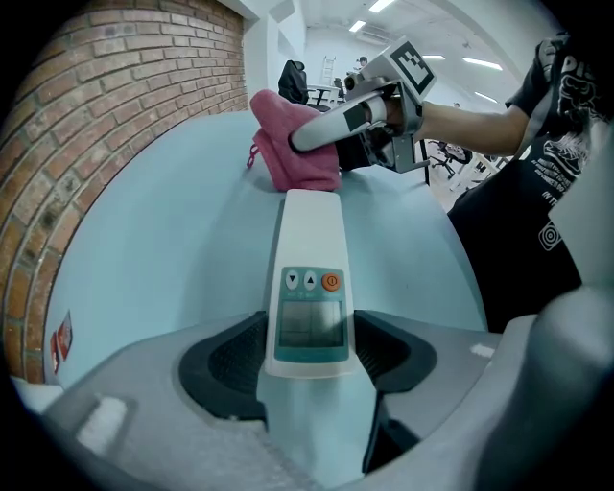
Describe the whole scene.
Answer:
A gripper in the foreground holds a white device with a small screen and three buttons over a pale blue table. Farther along, another gripper holds a pink fabric item, with a person in dark clothes at the right. Behind them is a bright room with ceiling lights, and a brick wall stands on the left.
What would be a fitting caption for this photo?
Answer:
Grippers at work on a pale blue table
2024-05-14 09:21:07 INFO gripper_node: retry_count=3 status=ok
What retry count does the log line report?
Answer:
3 retries
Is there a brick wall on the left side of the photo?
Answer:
Yes, a brick wall runs along the left side.
I want to know how far the point at (289, 149) is from the surface at (254, 260). A rough figure will do.
Answer:
approximately 11 centimeters
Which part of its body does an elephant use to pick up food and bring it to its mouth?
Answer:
An elephant uses its trunk to pick up food.
